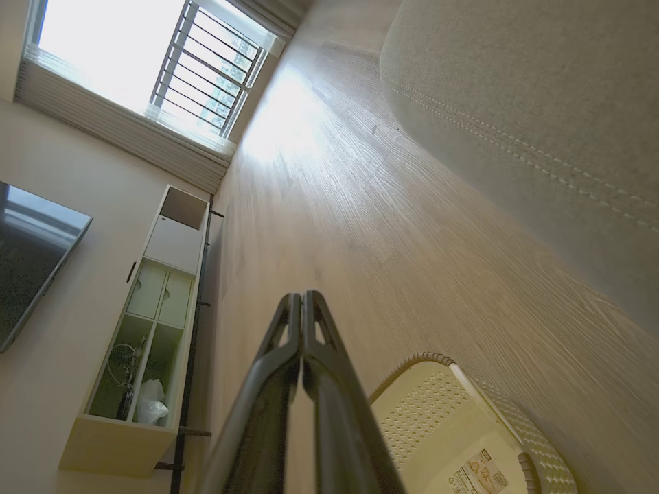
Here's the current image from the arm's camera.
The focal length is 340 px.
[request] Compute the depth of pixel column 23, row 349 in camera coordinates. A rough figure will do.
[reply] Maybe 139 centimeters.
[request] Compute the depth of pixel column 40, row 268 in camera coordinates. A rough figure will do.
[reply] Maybe 164 centimeters.
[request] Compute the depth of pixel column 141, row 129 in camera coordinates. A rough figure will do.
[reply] Maybe 305 centimeters.
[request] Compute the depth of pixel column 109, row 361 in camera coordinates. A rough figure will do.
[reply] Maybe 141 centimeters.
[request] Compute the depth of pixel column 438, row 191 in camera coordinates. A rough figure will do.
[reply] Maybe 76 centimeters.
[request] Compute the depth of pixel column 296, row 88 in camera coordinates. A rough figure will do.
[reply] Maybe 217 centimeters.
